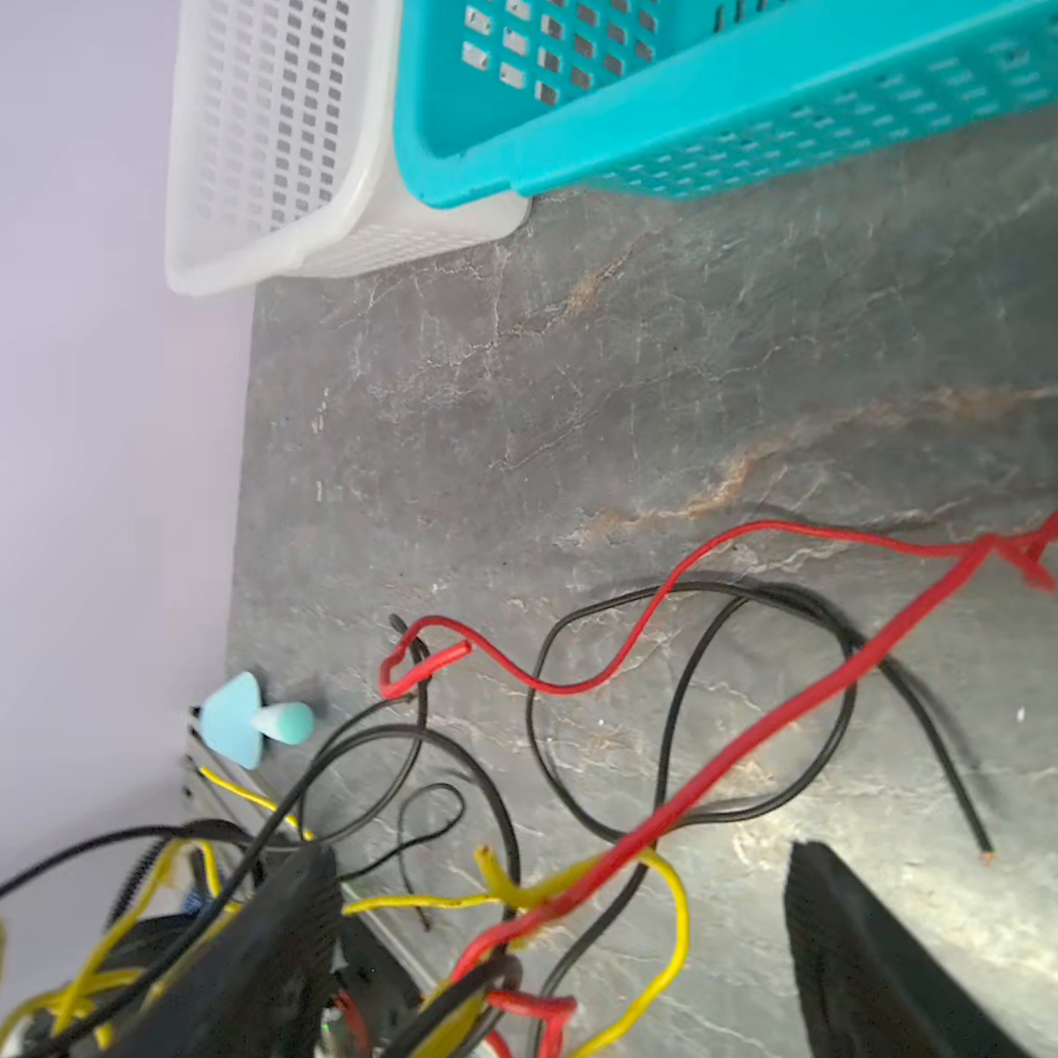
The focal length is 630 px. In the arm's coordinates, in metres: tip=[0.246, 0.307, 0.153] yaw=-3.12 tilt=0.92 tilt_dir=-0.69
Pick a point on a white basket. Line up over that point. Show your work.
White basket: pixel (287, 197)
Spot straight below the gripper: (876, 719)
Offset right in the image: about -0.339 m
Offset up in the image: about 0.275 m
Image right, in the arm's axes = (cos(yaw), sin(yaw)) = (cos(-3.12), sin(-3.12)) = (-1.000, -0.022)
Image up, in the arm's axes = (-sin(yaw), cos(yaw)) = (0.022, -1.000)
Move = offset right * image right + offset up * image up = -0.339 * (-1.000, -0.022) + 0.275 * (0.022, -1.000) = (0.345, -0.268) m
Goal = tip + move = (0.246, 0.307) + (0.345, -0.268) = (0.591, 0.039) m
Distance to move = sqrt(0.345^2 + (-0.268)^2) = 0.437 m
Lined up before the move (within 0.02 m)? 0.437 >= 0.02, so no
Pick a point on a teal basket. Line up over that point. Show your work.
Teal basket: pixel (654, 88)
Spot straight below the gripper: (876, 719)
Offset right in the image: about -0.003 m
Offset up in the image: about 0.136 m
Image right, in the arm's axes = (cos(yaw), sin(yaw)) = (cos(-3.12), sin(-3.12)) = (-1.000, -0.022)
Image up, in the arm's axes = (-sin(yaw), cos(yaw)) = (0.022, -1.000)
Move = offset right * image right + offset up * image up = -0.003 * (-1.000, -0.022) + 0.136 * (0.022, -1.000) = (0.006, -0.136) m
Goal = tip + move = (0.246, 0.307) + (0.006, -0.136) = (0.252, 0.171) m
Distance to move = sqrt(0.006^2 + (-0.136)^2) = 0.136 m
Lined up before the move (within 0.02 m)? 0.136 >= 0.02, so no
